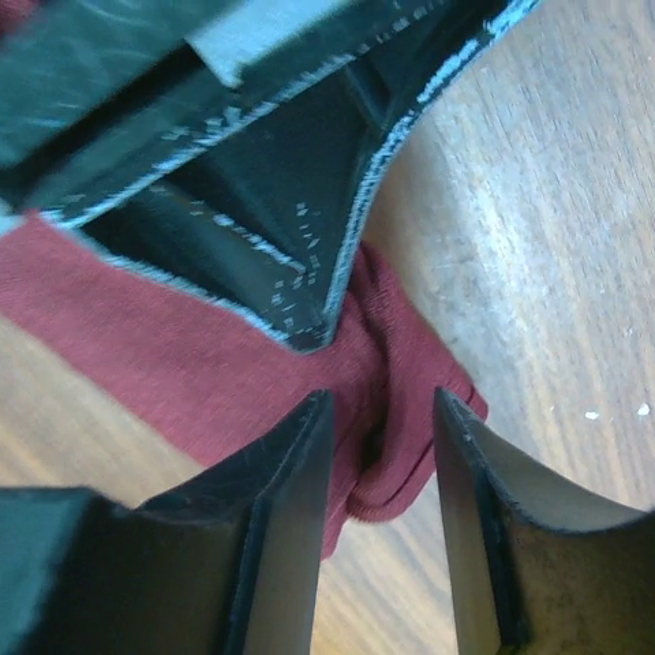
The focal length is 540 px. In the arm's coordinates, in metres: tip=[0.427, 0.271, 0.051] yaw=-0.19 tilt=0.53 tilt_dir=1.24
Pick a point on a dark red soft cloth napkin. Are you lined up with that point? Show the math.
Dark red soft cloth napkin: pixel (191, 369)
Going straight down, the gripper lands at: (377, 376)
Error right in the picture ≈ -0.058 m
Error up in the picture ≈ 0.001 m
Picture right, in the arm's axes = (cos(yaw), sin(yaw)) = (cos(-0.19), sin(-0.19)) = (0.982, -0.189)
Picture up, in the arm's axes = (-sin(yaw), cos(yaw)) = (0.189, 0.982)
Move = error right × picture right + error up × picture up = -0.058 × (0.982, -0.189) + 0.001 × (0.189, 0.982) = (-0.057, 0.012) m
Goal = tip + move = (0.427, 0.271) + (-0.057, 0.012) = (0.370, 0.283) m
Length of the move = √((-0.057)² + 0.012²) = 0.058 m
Lined up (within 0.02 m)? 0.058 ≥ 0.02, so no
